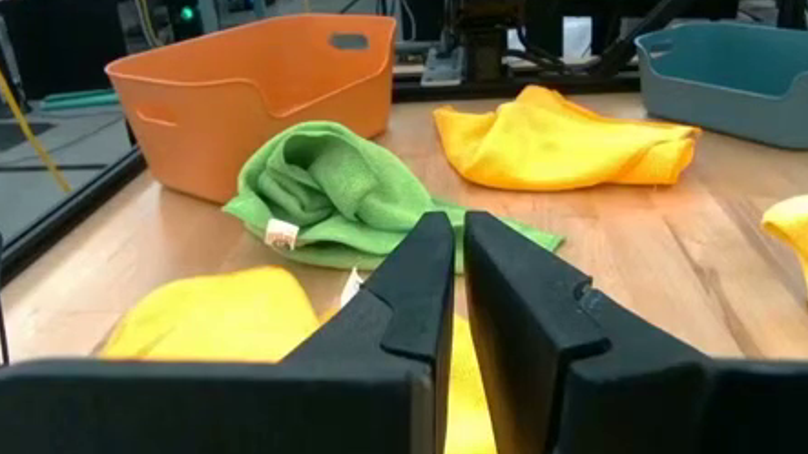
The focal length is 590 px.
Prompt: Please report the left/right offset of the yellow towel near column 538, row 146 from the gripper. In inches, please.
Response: For the yellow towel near column 538, row 146: 4 in right.

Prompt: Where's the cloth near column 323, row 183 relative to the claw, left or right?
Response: Left, no doubt.

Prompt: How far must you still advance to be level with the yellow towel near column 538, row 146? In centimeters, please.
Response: I'd say 41 cm.

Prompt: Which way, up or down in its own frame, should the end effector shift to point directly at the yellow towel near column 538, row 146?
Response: Shift down.

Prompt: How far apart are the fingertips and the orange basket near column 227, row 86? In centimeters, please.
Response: 39 cm, roughly.

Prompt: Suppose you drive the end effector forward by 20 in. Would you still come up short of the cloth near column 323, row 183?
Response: No

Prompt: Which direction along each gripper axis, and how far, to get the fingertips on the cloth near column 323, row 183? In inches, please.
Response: It's 3 in left, 5 in down and 12 in forward.

